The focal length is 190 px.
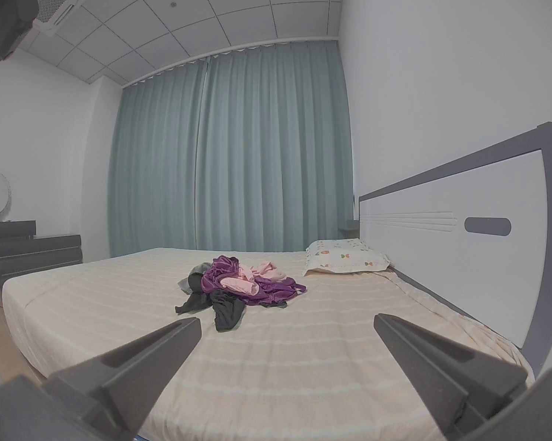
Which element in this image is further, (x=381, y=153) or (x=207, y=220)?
(x=207, y=220)

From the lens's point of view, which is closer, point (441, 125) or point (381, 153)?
point (441, 125)

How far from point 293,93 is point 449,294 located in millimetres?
2210

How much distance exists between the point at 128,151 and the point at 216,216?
5.755ft

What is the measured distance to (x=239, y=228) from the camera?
79.08 inches

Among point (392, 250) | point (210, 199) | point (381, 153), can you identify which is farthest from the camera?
point (210, 199)

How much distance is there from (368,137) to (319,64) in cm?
134.5

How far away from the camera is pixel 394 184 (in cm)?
86.2

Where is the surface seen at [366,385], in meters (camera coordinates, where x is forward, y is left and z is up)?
(0.246, -0.155, -0.286)

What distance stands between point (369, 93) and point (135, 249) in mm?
3108

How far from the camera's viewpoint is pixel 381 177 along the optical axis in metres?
1.055

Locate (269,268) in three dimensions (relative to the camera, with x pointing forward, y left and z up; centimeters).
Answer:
(78.5, 2.7, -19.9)

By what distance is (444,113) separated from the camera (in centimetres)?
43.1

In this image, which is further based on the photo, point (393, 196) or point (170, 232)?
point (170, 232)

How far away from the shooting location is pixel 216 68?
6.648 ft

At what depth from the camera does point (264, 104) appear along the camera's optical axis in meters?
1.940

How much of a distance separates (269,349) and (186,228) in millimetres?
2010

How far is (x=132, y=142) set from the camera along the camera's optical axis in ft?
7.387

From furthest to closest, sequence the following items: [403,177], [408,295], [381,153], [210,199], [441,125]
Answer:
[210,199], [381,153], [403,177], [408,295], [441,125]

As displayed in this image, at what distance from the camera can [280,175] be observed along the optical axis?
1.928m

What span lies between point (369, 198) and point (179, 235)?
6.636ft

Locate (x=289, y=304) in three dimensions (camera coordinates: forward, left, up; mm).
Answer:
(605, -45, -280)

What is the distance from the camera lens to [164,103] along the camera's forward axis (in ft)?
7.062
